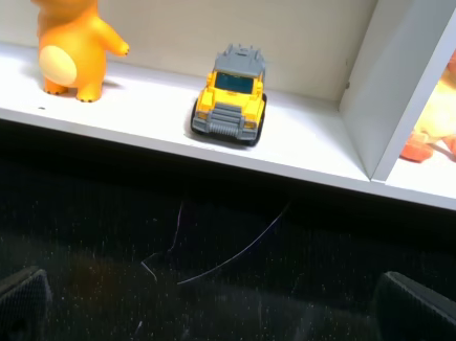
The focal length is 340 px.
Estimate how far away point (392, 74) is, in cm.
28.6
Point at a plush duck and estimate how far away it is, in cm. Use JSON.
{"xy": [450, 99], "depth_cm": 32.2}
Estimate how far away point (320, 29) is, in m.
0.393
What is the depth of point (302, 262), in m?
0.331
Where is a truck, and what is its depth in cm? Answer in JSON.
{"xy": [232, 94], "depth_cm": 28.4}
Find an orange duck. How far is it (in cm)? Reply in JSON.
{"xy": [73, 47], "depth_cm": 30.8}
